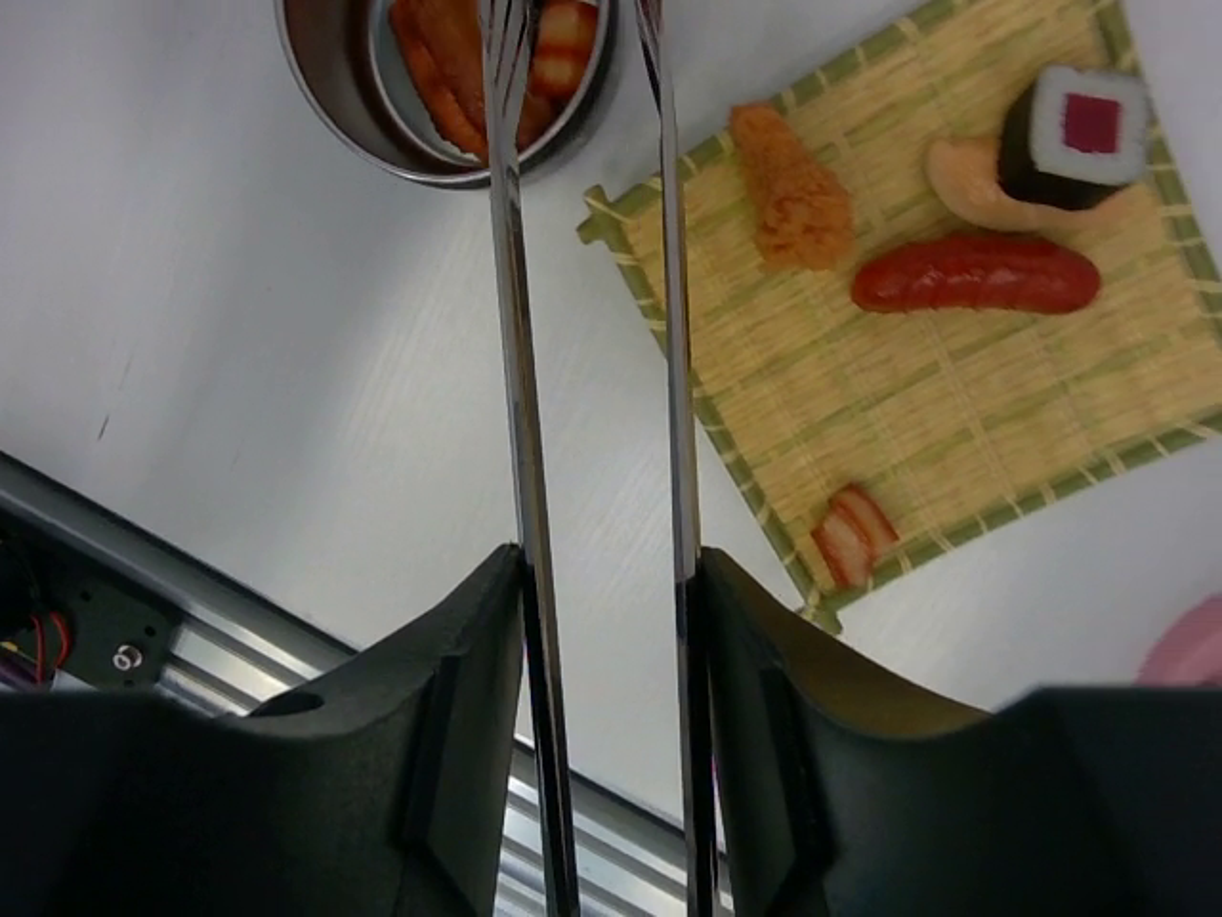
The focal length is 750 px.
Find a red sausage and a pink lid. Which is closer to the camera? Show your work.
Red sausage: pixel (961, 272), depth ≈ 29.1 cm
Pink lid: pixel (1186, 658), depth ≈ 33.9 cm
Depths: 29.1 < 33.9
Answer: red sausage
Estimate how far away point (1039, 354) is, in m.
0.320
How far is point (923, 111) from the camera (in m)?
0.297
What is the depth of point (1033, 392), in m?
0.324
